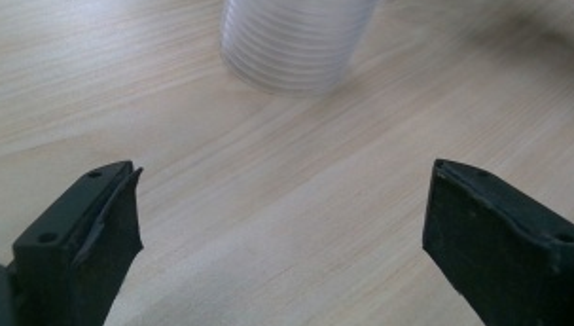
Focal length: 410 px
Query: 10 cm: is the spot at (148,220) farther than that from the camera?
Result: yes
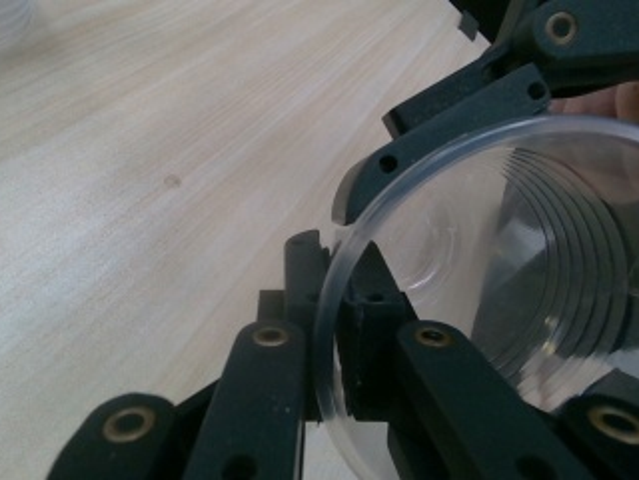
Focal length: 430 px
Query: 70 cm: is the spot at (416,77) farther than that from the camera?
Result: no
